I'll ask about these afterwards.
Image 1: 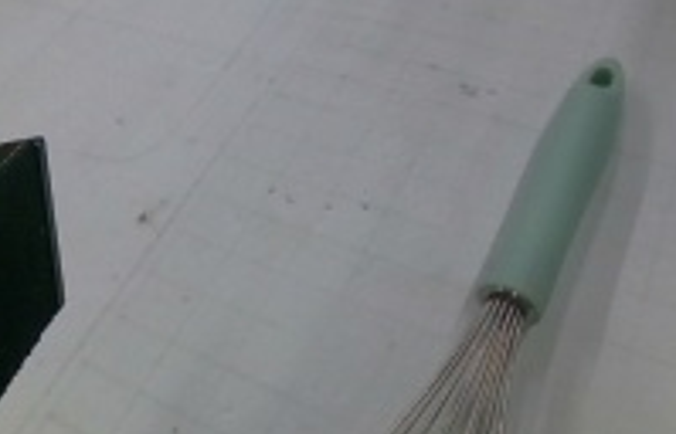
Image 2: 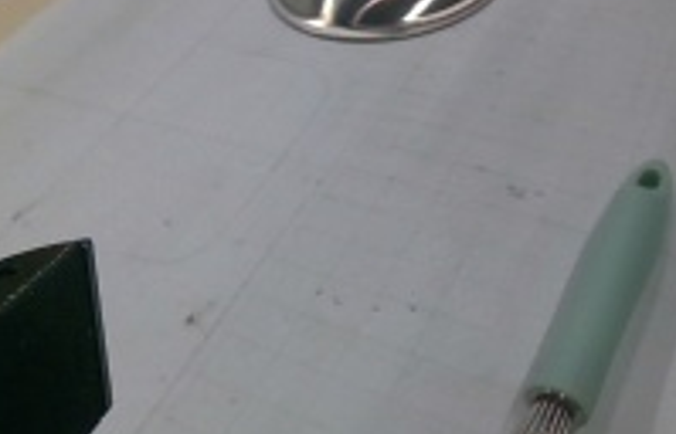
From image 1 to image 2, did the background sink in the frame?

Yes

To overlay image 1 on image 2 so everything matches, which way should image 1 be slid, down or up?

Down

